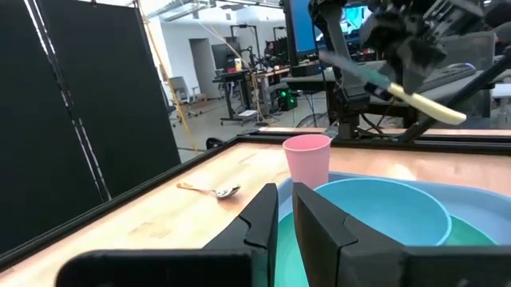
Which half of the picture (right or left) would you mask so that the raised knife at (431, 107) stays visible? -> Left.
Annotating this image, I draw a line starting at the gripper and ending at the raised knife at (431, 107). Does it head left or right? -> Right.
In top-left-origin pixel coordinates, is the y of the cup at (308, 159) minus the y of the raised knife at (431, 107) negative or positive? -> Positive.
From the camera's perspective, should a hand pushing the cup at (308, 159) sideways toward the gripper start on its left or right side? -> Right.
